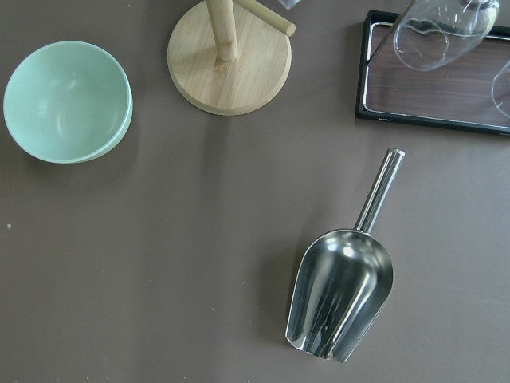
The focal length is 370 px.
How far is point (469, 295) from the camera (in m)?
0.419
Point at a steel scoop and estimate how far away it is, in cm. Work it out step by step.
Location: (341, 299)
Opposite edges: (315, 240), (392, 263)
Size in the image = sqrt((392 - 315)^2 + (263 - 240)^2) = 80 px
Actual size ≈ 8.3 cm
Distance = focal length * actual size / size in the image = 370 * 8.3 / 80 = 38.4 cm
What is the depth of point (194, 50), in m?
0.445
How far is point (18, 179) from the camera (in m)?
0.434
